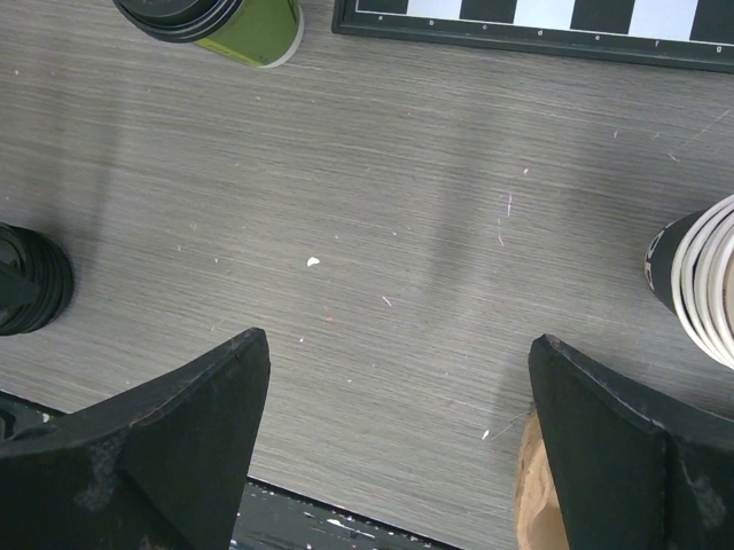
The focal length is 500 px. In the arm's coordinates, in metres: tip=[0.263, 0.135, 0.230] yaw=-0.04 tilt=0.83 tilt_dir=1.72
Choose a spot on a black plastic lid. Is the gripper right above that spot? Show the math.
Black plastic lid: at (169, 29)
Going straight down, the gripper lands at: (463, 288)
Error right in the picture ≈ -0.151 m
Error up in the picture ≈ 0.148 m
Picture right, in the arm's axes = (cos(yaw), sin(yaw)) = (cos(-0.04), sin(-0.04)) = (0.999, -0.040)
Picture up, in the arm's axes = (-sin(yaw), cos(yaw)) = (0.040, 0.999)
Move = error right · picture right + error up · picture up = -0.151 · (0.999, -0.040) + 0.148 · (0.040, 0.999) = (-0.145, 0.154) m
Target = tip + move = (0.263, 0.135) + (-0.145, 0.154) = (0.118, 0.289) m
Length of the move = √((-0.145)² + 0.154²) = 0.212 m
Lined up (within 0.02 m)? 0.212 ≥ 0.02, so no
